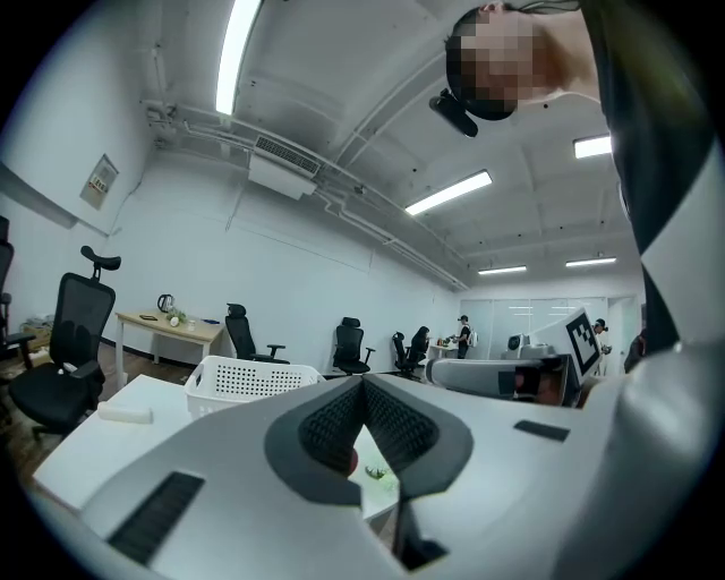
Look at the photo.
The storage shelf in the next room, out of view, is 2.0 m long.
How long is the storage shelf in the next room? The storage shelf is 2.0 m long.
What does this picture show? A fisheye view from a gripper in a white-walled office, with black chairs, tables, a white basket and a few people.
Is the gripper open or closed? Its tips are apart at the near end, but the jaws meet at the far end
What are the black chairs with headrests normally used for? Sitting at a desk
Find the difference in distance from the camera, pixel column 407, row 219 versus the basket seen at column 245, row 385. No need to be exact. 317 cm.
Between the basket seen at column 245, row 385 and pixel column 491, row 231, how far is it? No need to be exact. 499 cm.
